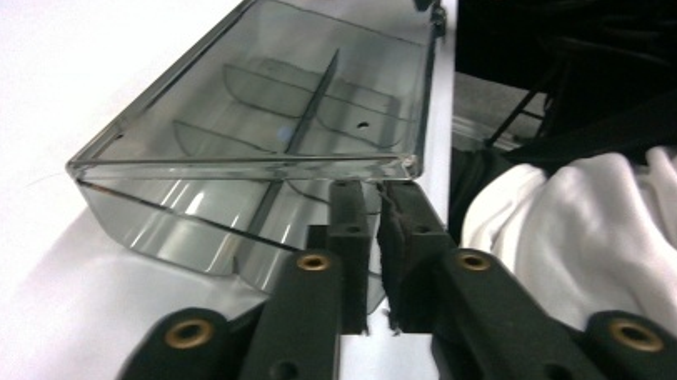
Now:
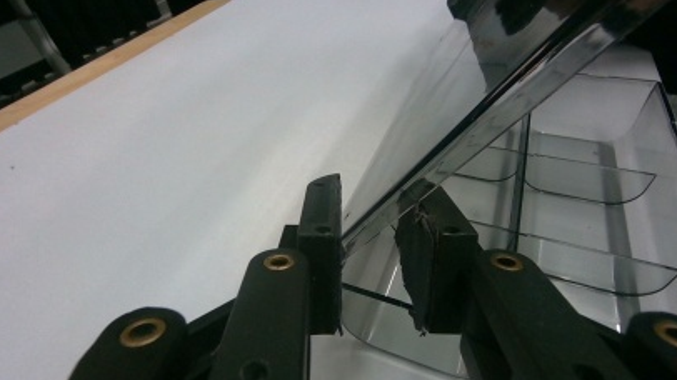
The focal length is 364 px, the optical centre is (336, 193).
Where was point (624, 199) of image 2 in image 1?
[392, 143]
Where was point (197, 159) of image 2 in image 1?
out of view
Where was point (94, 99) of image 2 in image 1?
out of view
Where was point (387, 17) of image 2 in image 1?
out of view
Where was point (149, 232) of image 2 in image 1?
out of view
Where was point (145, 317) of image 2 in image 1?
on the gripper
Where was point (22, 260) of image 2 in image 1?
out of view
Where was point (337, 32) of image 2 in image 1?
out of view
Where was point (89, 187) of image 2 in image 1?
out of view
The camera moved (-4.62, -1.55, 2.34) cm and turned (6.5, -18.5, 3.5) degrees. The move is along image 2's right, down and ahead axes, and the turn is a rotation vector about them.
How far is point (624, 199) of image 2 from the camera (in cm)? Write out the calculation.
Match in image 1: (392, 143)
Lens distortion: small
Corrected for the turn = (392, 143) rotated by (-6.5, 18.5, -3.5) degrees = (520, 174)
Shift in x = 520 - 624 = -104 px
Pixels from centre = 520 - 336 = 184 px
Depth = (focal length * move right - pixels from centre * move ahead) / shift = (364 * (-4.62) - 184 * 2.34) / (-104) = (-1681.68 - 430.56) / (-104) = -2112.24 / (-104) = 20.3 cm
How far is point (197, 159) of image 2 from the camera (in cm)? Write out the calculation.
Match in image 1: out of view, so can't triangulate
Estimated depth ≈ 26.0 cm
